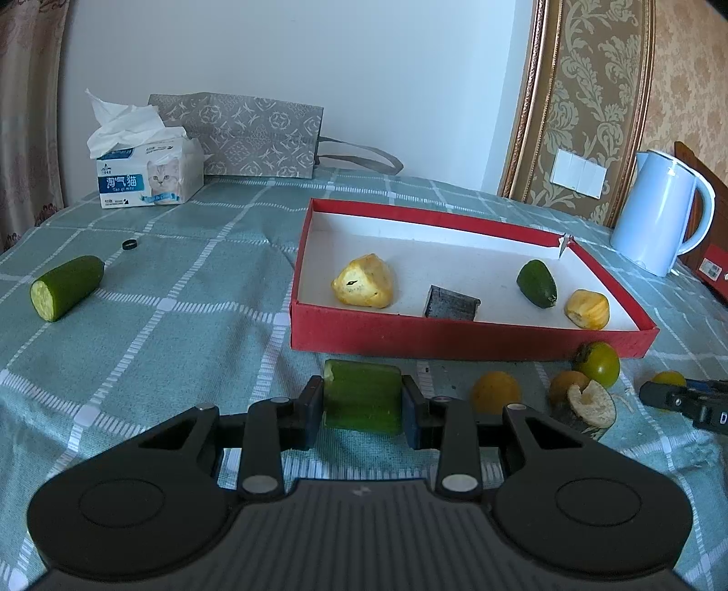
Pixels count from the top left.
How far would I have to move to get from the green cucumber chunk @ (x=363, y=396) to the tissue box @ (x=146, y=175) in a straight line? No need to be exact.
about 384 mm
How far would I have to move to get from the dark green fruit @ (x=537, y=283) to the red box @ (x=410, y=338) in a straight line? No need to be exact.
about 158 mm
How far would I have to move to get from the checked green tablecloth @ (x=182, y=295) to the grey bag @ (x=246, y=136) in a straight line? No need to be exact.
about 336 mm
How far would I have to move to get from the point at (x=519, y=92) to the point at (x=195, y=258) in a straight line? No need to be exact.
about 731 mm
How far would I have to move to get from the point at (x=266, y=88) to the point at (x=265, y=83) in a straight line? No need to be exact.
about 12 mm
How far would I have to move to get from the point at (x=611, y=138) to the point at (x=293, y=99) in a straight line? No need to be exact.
about 806 mm
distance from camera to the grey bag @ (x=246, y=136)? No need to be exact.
about 449 mm
